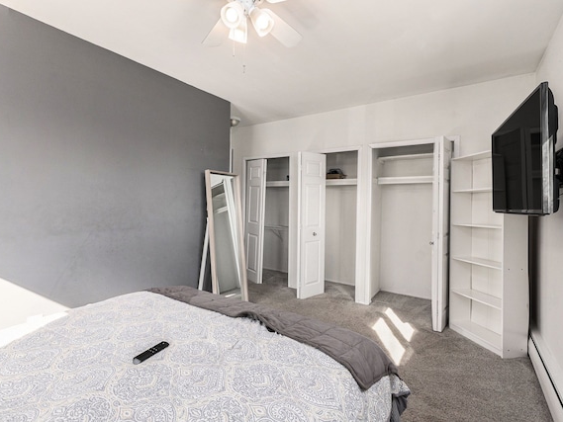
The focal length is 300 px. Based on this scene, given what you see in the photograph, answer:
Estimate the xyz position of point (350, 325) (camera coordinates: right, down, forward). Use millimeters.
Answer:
(731, 1207, 3117)

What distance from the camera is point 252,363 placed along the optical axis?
1.23 meters

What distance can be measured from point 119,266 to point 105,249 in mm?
204

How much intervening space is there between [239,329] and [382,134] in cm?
315

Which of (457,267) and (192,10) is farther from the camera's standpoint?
(457,267)

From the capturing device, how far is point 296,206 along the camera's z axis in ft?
15.4

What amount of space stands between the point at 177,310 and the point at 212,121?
8.50 feet

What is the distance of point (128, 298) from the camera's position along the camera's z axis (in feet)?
6.63

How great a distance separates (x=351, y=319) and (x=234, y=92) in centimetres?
300

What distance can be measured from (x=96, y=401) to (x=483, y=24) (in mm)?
3147

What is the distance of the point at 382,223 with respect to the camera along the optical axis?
4.30 metres

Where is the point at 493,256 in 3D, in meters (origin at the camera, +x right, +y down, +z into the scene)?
(2.12, 0.46, 2.93)

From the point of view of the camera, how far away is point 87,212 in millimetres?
2579

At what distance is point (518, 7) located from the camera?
1.98 metres

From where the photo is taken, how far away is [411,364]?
2.38 m

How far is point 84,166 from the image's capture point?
257 centimetres

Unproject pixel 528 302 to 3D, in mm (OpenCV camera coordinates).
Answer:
(2104, 782, 2484)

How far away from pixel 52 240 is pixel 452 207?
12.1 ft

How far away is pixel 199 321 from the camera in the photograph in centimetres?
165

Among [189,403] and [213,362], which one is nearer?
[189,403]

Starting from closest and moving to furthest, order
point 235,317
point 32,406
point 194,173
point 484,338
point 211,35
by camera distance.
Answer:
point 32,406
point 235,317
point 211,35
point 484,338
point 194,173

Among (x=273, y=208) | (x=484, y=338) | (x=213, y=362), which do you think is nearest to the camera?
(x=213, y=362)

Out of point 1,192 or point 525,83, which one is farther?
point 525,83
